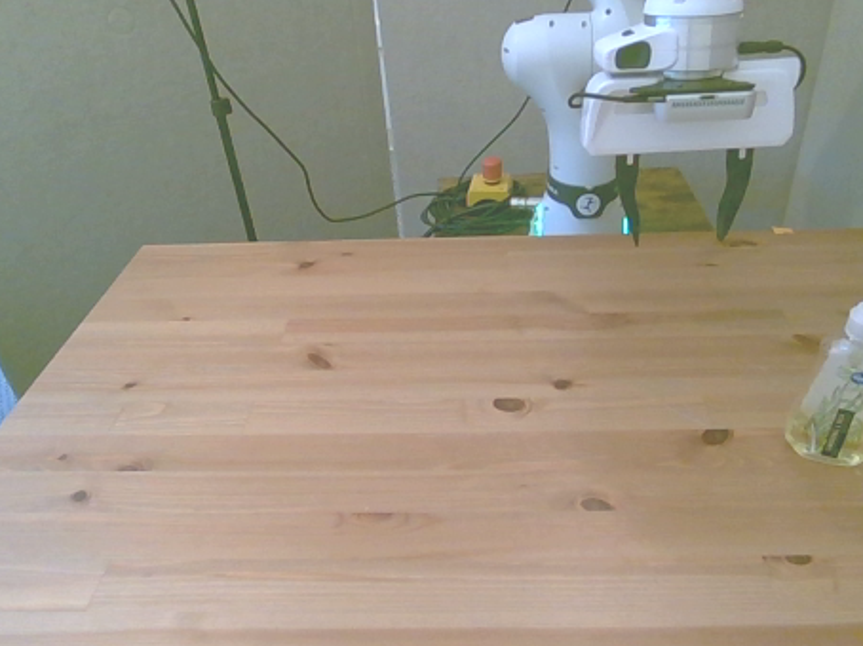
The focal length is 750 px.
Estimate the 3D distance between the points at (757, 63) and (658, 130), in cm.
10.5
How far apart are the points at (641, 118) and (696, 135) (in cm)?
5.5
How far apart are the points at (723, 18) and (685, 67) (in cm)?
4.9
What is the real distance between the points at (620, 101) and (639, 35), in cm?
6.0
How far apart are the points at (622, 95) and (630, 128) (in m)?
0.031
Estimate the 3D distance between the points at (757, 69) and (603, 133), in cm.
14.7
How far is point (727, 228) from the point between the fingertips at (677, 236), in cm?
4.8
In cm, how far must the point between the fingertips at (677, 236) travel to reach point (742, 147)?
10.8
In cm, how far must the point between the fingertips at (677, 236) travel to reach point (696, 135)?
11.0
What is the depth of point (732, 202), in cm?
74.1
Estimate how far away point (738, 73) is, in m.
0.680
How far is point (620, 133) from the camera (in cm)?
70.6
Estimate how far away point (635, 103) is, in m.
0.696
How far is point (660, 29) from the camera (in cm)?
65.5
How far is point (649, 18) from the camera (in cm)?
66.4
